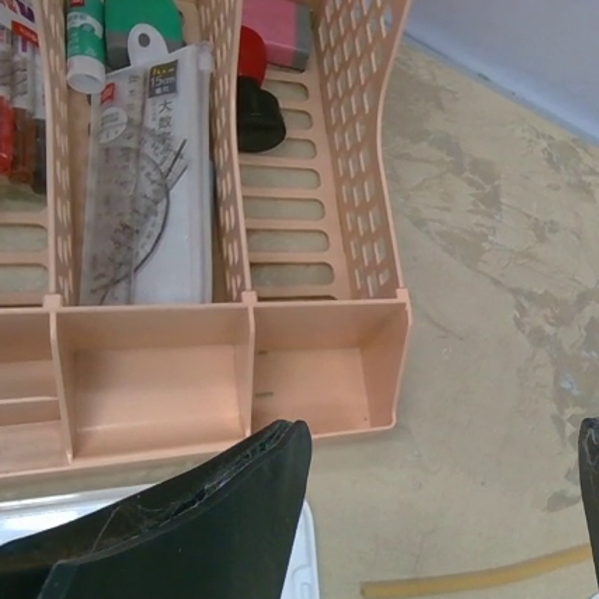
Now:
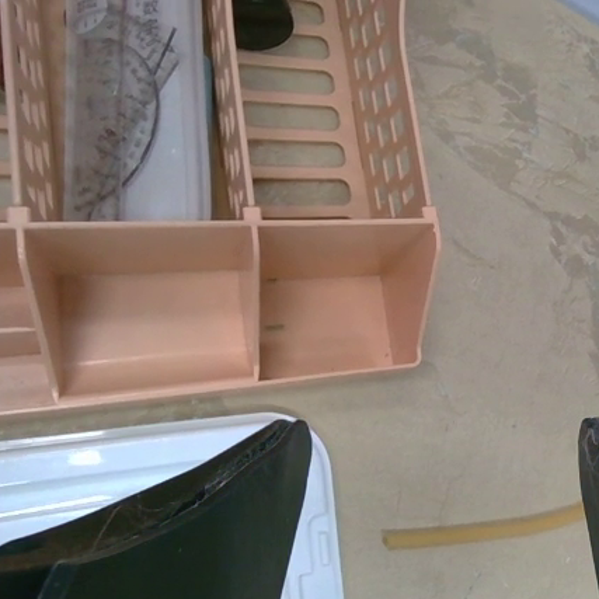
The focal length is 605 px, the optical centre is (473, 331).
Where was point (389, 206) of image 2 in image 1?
[367, 286]
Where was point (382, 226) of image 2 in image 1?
[360, 306]
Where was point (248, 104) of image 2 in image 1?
[246, 199]
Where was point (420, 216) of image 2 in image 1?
[394, 297]
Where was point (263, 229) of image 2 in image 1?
[257, 309]
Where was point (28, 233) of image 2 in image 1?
[59, 316]
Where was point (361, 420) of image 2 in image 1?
[341, 479]
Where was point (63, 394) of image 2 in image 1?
[76, 456]
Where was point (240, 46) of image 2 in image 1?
[240, 151]
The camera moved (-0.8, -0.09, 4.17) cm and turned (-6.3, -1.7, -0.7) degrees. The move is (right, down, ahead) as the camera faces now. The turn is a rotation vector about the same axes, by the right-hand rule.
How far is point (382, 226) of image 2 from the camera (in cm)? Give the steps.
In image 1: (360, 306)
Lens distortion: small
With the camera's turn undone = (360, 306) rotated by (6.3, 1.7, 0.7) degrees = (378, 238)
Disparity in y = 238 − 226 = 12 px
Pixels from centre = 238 − 331 = -93 px
Depth = (focal length × move down − pixels from centre × move ahead) / disparity = (605 × (-0.09) − (-93) × 4.17) / 12 = (-54.45 − (-387.81)) / 12 = 333.36 / 12 = 27.8 cm
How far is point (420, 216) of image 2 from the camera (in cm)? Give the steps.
In image 1: (394, 297)
Lens distortion: small
With the camera's turn undone = (394, 297) rotated by (6.3, 1.7, 0.7) degrees = (412, 229)
Disparity in y = 229 − 216 = 13 px
Pixels from centre = 229 − 331 = -102 px
Depth = (focal length × move down − pixels from centre × move ahead) / disparity = (605 × (-0.09) − (-102) × 4.17) / 13 = (-54.45 − (-425.34)) / 13 = 370.89 / 13 = 28.5 cm
